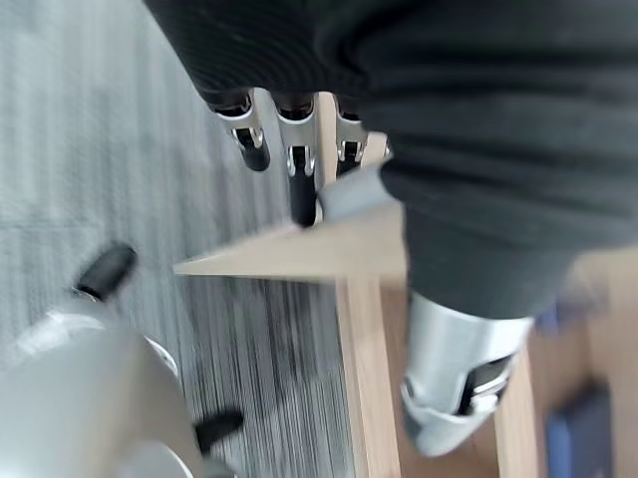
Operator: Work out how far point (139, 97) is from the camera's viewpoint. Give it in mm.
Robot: Roughly 647 millimetres.
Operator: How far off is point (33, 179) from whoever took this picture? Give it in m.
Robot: Roughly 0.556 metres.
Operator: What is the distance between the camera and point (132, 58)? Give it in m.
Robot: Roughly 0.644 metres.
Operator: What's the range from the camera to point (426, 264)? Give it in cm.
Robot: Roughly 7.2 centimetres.
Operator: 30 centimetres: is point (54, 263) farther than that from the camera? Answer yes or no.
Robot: Yes.
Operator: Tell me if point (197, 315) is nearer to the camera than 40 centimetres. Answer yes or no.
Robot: No.
